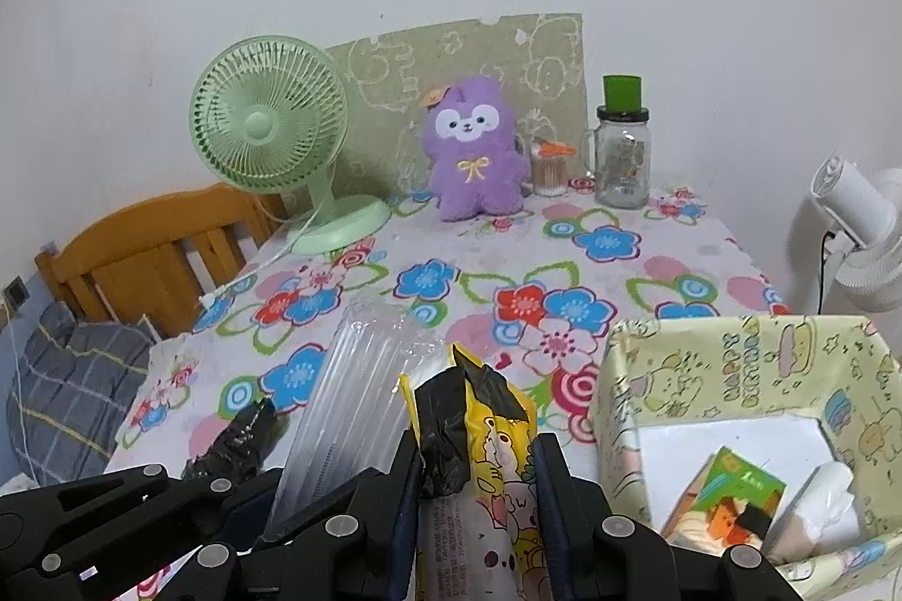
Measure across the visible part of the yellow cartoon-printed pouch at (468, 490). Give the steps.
Physical size ≈ 2.7 cm
Opposite edges: (421, 496), (534, 484)
Size in pixels = √((534 - 421)² + (496 - 484)²) = 114 px
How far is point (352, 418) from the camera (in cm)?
12.6
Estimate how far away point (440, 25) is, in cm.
52.5
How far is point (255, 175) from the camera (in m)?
0.468
